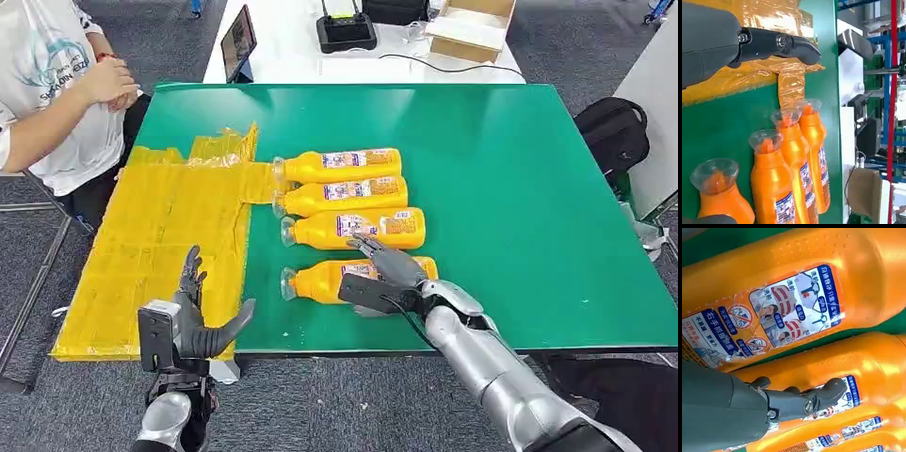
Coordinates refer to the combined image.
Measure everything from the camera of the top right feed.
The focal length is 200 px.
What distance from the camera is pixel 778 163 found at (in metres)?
0.34

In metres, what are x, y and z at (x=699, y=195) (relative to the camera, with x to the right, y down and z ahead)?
(-0.132, 0.117, 0.262)

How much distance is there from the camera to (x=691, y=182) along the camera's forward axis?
249 millimetres

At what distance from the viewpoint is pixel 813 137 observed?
1.446ft

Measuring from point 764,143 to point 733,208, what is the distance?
0.11 meters

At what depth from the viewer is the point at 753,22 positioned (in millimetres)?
349

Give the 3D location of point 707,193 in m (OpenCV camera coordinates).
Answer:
(-0.110, 0.103, 0.241)

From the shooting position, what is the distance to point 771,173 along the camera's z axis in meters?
0.33

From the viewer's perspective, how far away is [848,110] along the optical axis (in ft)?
2.73

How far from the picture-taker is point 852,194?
959mm

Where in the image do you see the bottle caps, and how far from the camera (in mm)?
(714, 175), 247 mm

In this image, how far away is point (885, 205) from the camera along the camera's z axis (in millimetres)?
782
